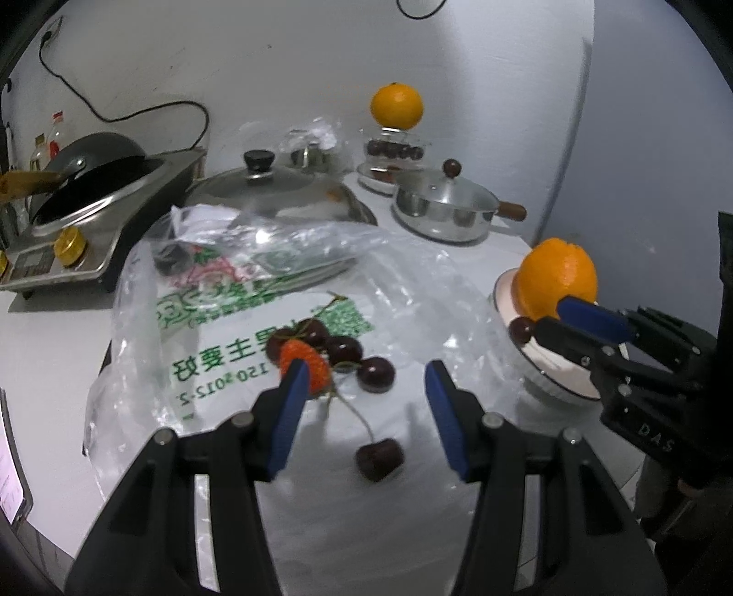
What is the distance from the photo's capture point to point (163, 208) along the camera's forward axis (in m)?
0.31

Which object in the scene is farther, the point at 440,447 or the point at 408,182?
the point at 408,182

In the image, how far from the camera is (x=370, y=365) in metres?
0.19

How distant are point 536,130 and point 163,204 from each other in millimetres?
879

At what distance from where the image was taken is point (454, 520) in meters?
0.13

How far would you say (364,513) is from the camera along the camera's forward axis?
0.423 feet

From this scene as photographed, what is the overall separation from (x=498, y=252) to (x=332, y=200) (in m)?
0.26

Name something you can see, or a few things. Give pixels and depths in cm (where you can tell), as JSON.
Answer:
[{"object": "lidded steel pan", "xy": [442, 206], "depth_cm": 34.1}, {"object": "large pot lid", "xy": [275, 188], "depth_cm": 31.4}, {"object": "clear plastic bag", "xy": [220, 303]}, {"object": "strawberry", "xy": [312, 364]}, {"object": "cooker", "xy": [87, 184]}]

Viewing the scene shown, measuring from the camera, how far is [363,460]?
0.461 ft

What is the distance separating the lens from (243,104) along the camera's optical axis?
454 mm

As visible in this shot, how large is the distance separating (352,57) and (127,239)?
53.9 centimetres

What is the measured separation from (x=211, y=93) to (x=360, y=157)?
0.38 meters

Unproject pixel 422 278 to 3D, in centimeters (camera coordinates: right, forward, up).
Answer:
(4.6, 22.5, 1.4)

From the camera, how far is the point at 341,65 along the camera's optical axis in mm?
441

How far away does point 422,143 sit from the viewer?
454 mm

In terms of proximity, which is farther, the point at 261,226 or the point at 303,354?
the point at 261,226

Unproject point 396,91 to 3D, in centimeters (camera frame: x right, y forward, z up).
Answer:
(5.2, 38.4, 35.0)

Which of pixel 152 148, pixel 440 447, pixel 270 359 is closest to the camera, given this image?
pixel 440 447
